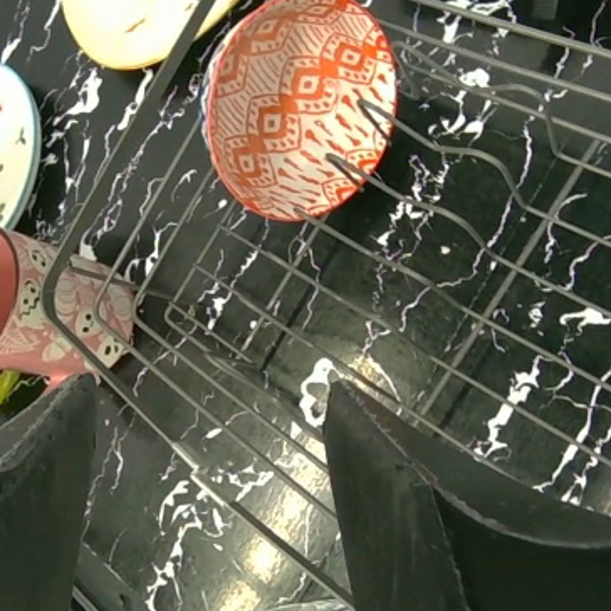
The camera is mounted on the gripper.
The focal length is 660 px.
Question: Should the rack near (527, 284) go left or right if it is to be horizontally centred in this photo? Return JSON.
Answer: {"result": "left"}

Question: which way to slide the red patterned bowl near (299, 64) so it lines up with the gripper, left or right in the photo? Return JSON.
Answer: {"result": "left"}

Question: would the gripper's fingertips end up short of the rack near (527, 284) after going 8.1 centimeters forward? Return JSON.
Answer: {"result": true}

